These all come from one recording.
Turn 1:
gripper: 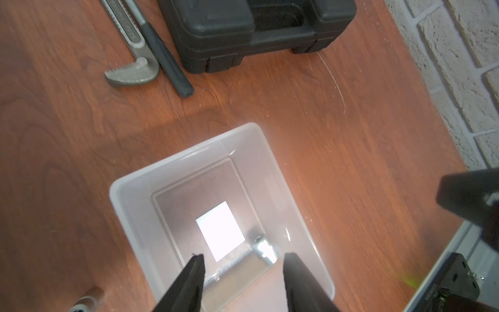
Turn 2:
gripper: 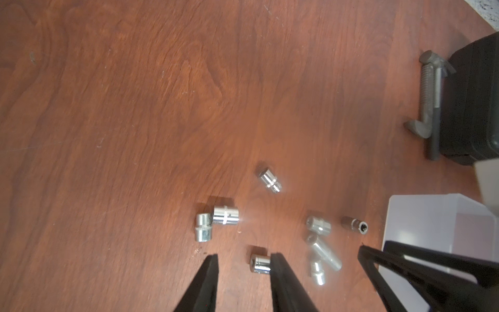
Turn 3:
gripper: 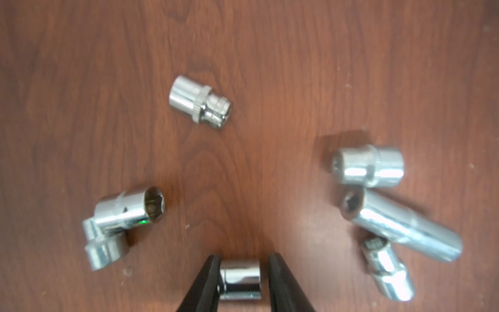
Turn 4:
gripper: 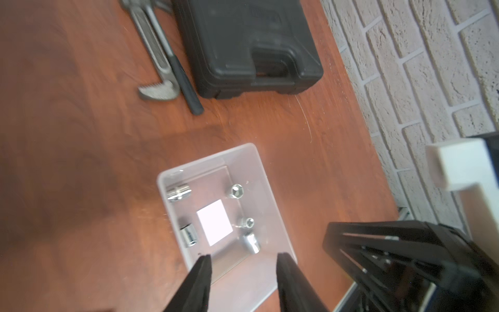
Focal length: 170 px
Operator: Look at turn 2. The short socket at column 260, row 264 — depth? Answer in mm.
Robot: 181 mm
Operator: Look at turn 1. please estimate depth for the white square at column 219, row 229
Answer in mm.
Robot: 187 mm
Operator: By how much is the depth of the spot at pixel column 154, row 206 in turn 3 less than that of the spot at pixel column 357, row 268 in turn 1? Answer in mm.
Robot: 152 mm
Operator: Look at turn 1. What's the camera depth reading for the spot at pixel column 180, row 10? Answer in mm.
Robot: 154 mm
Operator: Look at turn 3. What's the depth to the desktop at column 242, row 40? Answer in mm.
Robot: 87 mm
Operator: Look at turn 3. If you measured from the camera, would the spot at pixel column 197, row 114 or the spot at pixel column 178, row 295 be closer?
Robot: the spot at pixel column 197, row 114
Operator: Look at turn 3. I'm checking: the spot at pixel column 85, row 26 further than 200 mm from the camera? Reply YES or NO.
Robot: NO
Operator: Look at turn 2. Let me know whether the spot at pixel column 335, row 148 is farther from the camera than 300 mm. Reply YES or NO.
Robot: NO
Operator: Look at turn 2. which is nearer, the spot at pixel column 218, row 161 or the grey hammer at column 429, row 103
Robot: the spot at pixel column 218, row 161
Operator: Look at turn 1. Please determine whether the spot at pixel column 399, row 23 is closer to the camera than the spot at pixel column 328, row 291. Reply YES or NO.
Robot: NO
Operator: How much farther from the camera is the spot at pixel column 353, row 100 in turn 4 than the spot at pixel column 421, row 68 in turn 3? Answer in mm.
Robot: 415 mm
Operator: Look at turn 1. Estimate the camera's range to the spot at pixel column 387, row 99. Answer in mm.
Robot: 333 mm
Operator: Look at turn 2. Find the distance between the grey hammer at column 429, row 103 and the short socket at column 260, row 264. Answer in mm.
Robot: 357 mm
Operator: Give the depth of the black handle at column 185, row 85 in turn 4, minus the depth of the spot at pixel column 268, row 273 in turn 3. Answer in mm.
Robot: 145 mm
